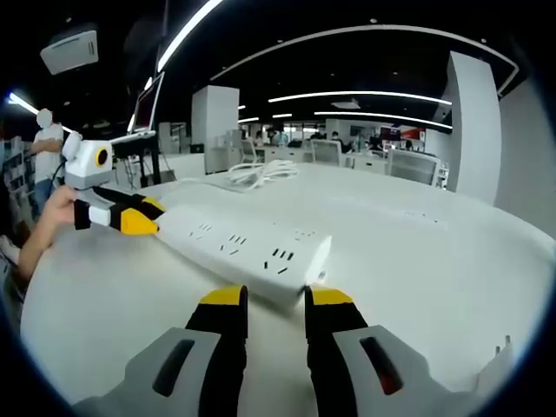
Please report the distance between the lens and the strip at x=243, y=248. I need it in meters.
Answer:
0.16
distance camera the point at x=349, y=352
I need it in meters.
Answer:
0.05
Which has the larger depth value, the point at x=177, y=223 or the point at x=230, y=144?
Answer:
point at x=230, y=144
Give me the range from the camera to the point at x=409, y=137. I need it in meters.
Answer:
3.97
Who is nearer to the camera, the point at x=361, y=83 or the point at x=347, y=116?
Answer:
point at x=361, y=83
